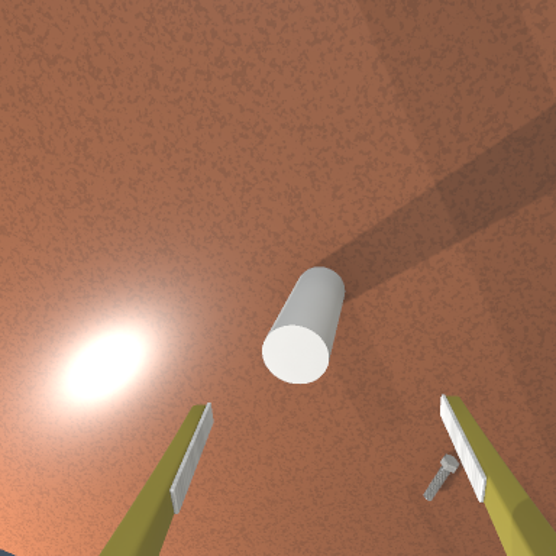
Tell me whether the jaws would still fall short of the cylinder once pushed 1.5 inches along their axis. Yep
Moving forward 4 inches along where it's aimed, does the hand stay short of the bolt? Yep
What is the distance that the fingertips are from point x=91, y=406? About 12 inches.
Is the fingertip distance to point x=144, y=248 shorter than 5.4 inches? Nope
In the eye-in-hand camera, how far vertically is the bolt from the gripper's approach line? Just 7 inches down.
Which side would I find the bolt on relative to my fingers, left or right? My answer: right.
